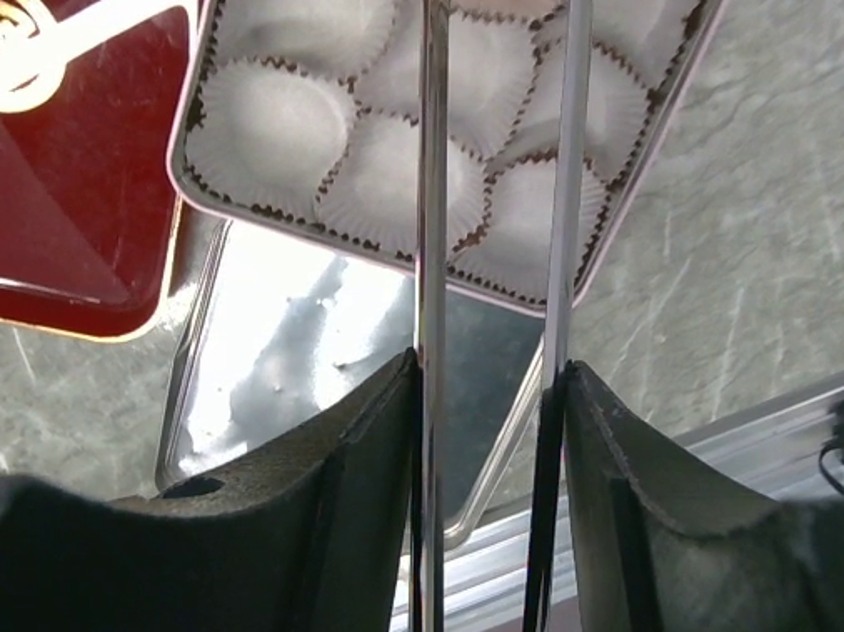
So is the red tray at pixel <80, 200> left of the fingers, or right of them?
Left.

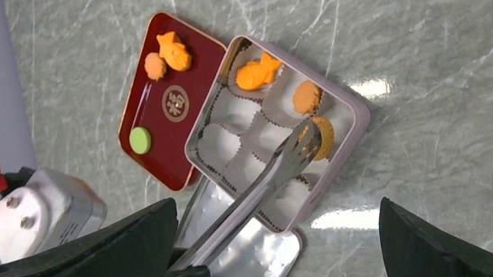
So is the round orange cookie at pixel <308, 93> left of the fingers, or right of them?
Right.

